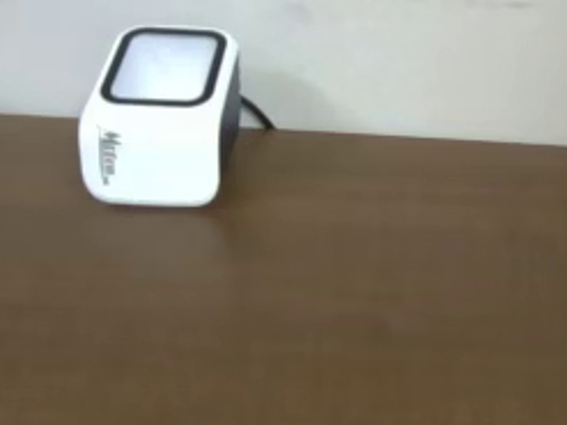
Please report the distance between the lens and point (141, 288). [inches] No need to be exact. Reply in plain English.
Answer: From the viewpoint of this photo, point (141, 288) is 17 inches away.
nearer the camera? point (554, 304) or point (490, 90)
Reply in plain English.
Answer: Of point (554, 304) and point (490, 90), the shallower in depth is point (554, 304).
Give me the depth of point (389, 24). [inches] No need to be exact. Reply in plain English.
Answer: The distance between the lens and point (389, 24) is 23 inches.
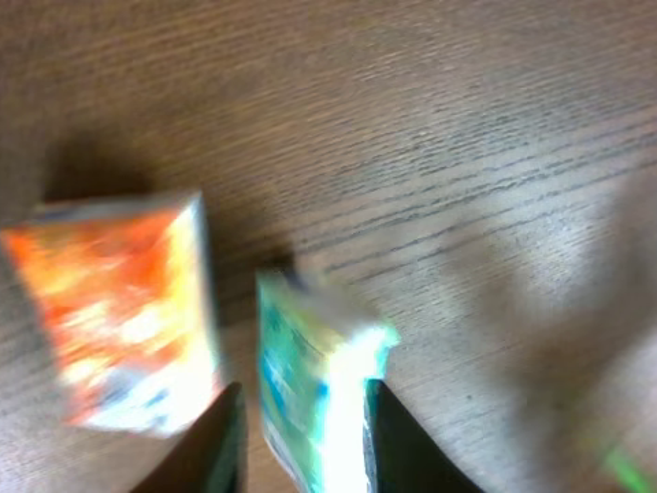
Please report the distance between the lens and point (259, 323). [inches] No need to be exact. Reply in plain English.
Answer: From the viewpoint of this photo, point (259, 323) is 7 inches away.
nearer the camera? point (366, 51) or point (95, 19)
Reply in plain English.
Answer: Of point (366, 51) and point (95, 19), the shallower in depth is point (95, 19).
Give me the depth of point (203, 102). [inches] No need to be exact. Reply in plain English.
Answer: The distance between the lens and point (203, 102) is 6 inches.
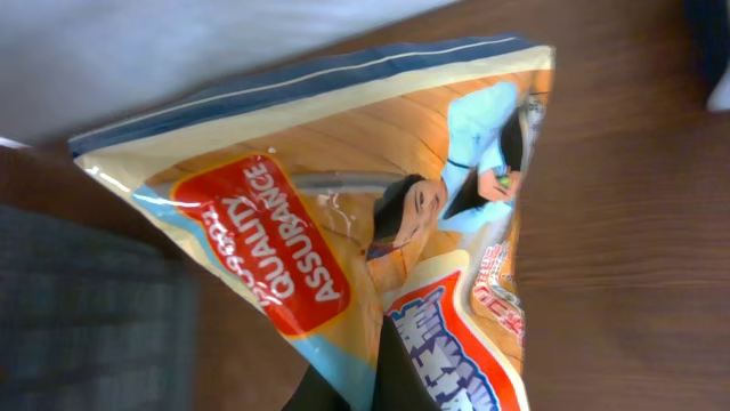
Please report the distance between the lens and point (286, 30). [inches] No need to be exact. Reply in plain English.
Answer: From the viewpoint of this photo, point (286, 30) is 15 inches away.
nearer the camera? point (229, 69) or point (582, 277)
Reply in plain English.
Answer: Of point (229, 69) and point (582, 277), the shallower in depth is point (582, 277).
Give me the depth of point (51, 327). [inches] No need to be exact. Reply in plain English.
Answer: The distance between the lens and point (51, 327) is 9 inches.
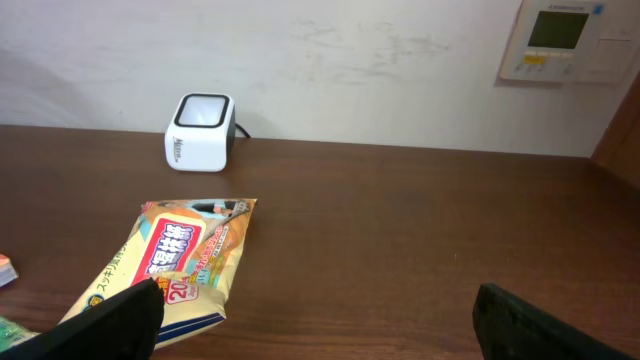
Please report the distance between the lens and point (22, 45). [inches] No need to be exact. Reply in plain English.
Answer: From the viewpoint of this photo, point (22, 45) is 22 inches away.
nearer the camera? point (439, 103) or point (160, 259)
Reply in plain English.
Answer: Of point (439, 103) and point (160, 259), the shallower in depth is point (160, 259).
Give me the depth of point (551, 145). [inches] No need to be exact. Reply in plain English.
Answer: The distance between the lens and point (551, 145) is 25 inches.
